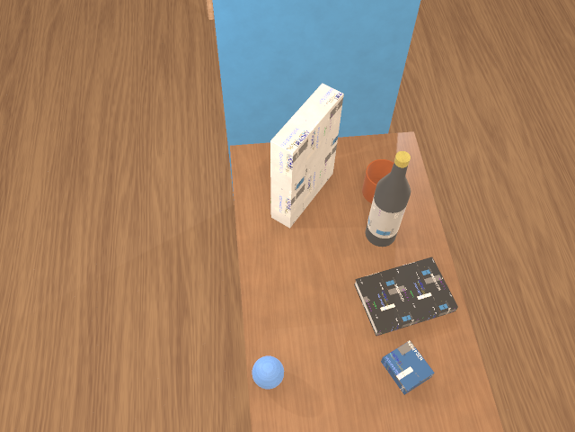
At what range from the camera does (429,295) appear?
1.320m

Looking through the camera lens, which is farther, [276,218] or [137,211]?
[137,211]

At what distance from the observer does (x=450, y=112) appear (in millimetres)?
2502

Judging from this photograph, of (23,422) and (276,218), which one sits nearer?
(276,218)

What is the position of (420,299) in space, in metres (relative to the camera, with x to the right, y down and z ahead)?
(0.299, 0.187, 1.315)

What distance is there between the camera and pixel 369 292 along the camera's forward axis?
4.339ft

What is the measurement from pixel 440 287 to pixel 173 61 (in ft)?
5.863

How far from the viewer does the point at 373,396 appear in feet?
4.006

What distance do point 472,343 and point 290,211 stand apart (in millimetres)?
502

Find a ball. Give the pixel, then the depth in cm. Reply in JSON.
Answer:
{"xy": [268, 372], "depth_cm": 117.9}

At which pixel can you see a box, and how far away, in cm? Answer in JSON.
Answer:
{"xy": [407, 367], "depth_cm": 122.4}

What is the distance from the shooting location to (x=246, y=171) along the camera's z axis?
153.3cm

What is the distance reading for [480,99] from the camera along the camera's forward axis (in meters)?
2.545

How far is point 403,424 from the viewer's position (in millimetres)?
1191

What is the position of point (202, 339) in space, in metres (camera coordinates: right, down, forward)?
(-0.281, 0.409, 1.933)

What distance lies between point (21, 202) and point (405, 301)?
1582mm

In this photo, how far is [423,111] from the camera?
8.208ft

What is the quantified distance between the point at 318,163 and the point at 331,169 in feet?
0.440

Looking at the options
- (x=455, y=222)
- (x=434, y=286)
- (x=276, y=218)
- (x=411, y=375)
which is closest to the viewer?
(x=411, y=375)
